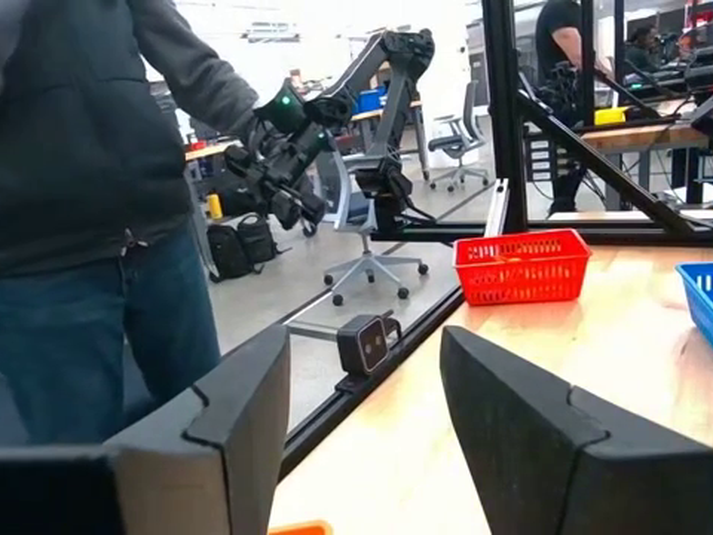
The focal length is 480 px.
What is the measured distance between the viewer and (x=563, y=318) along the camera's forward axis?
536 mm

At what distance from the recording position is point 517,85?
2.373ft

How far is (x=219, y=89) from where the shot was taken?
67.4cm

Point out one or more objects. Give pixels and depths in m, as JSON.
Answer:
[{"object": "dark jacket", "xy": [48, 164], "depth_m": 0.537}]

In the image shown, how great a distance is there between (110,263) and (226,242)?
9.523 feet

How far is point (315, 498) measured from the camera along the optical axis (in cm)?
33.7

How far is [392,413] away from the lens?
0.413 metres

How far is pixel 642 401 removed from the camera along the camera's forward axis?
385 mm

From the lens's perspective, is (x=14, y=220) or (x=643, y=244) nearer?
(x=14, y=220)

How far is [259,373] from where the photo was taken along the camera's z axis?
81mm

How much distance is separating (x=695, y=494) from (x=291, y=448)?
0.369m

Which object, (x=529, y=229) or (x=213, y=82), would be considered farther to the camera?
(x=529, y=229)

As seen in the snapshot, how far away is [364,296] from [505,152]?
2199mm

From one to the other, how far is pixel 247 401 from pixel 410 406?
0.365 m

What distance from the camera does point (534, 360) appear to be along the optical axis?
0.466m

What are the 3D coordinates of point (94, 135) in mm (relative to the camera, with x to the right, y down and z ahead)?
(-321, -161, 567)

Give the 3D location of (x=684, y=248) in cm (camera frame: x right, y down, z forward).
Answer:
(42.9, -2.5, 66.0)

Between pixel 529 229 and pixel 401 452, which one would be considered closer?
pixel 401 452
